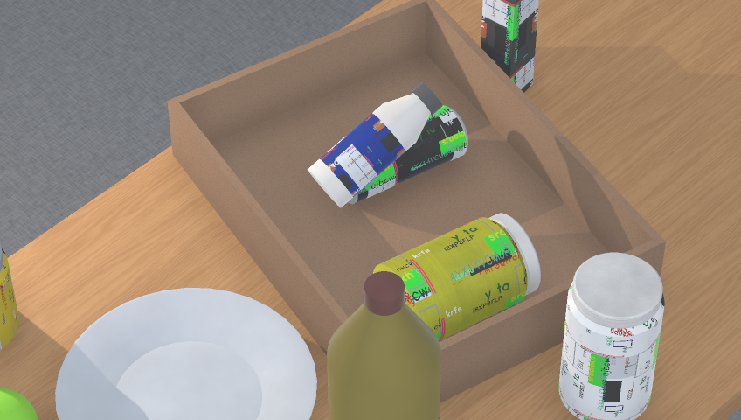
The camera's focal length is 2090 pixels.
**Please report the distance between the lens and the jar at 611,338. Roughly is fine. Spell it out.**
one hundred seventy-five centimetres

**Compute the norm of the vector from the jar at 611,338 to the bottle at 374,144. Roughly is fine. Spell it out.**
thirty-two centimetres

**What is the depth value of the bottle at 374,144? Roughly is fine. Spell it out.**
one hundred ninety-four centimetres

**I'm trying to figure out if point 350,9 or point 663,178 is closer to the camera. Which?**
point 663,178

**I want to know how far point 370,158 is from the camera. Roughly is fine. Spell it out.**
one hundred ninety-four centimetres

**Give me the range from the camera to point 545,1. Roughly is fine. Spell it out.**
two hundred twenty-three centimetres

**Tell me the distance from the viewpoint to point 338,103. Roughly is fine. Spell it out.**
two hundred twelve centimetres

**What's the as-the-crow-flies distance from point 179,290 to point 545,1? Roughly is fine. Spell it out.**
fifty-six centimetres

